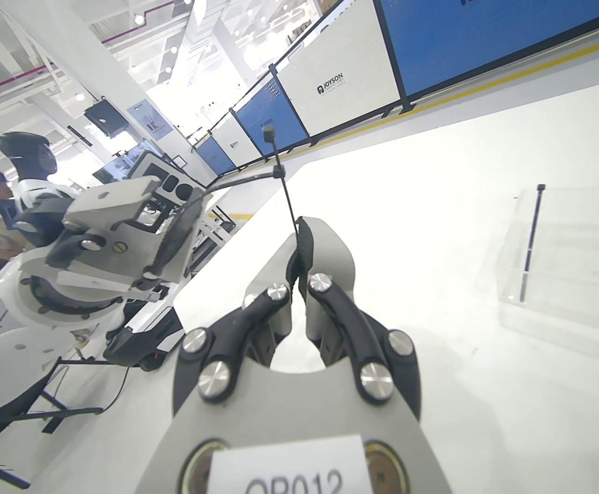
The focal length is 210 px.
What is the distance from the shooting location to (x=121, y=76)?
9.796 ft

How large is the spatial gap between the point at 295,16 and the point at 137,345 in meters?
5.054

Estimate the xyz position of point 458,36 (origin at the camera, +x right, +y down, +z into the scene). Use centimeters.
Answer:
(109.1, -145.5, 154.8)

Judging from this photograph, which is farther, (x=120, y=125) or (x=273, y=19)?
(x=273, y=19)

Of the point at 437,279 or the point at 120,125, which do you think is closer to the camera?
the point at 437,279

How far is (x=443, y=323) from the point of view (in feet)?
0.607

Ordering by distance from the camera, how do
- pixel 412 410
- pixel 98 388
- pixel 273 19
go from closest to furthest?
pixel 412 410 < pixel 98 388 < pixel 273 19

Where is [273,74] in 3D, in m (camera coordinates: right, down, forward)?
(-0.484, -1.977, 2.602)

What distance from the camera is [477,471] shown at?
12.1cm

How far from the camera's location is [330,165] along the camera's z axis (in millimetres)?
575

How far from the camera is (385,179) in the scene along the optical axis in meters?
0.393

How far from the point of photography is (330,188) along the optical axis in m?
0.482

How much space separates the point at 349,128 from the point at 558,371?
2949 millimetres

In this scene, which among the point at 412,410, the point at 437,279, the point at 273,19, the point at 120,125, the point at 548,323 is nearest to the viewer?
the point at 412,410

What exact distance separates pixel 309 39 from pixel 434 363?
2.845 meters

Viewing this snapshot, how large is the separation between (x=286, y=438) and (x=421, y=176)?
374mm

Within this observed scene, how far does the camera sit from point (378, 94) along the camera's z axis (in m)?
2.167

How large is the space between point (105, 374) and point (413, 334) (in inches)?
111.22

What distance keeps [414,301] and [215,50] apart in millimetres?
5681

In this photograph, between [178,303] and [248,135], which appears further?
[248,135]

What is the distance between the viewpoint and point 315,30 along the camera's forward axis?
6.661 feet

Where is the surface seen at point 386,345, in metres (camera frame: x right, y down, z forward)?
(0.024, 0.036, 0.066)

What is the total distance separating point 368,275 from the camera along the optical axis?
26.6cm
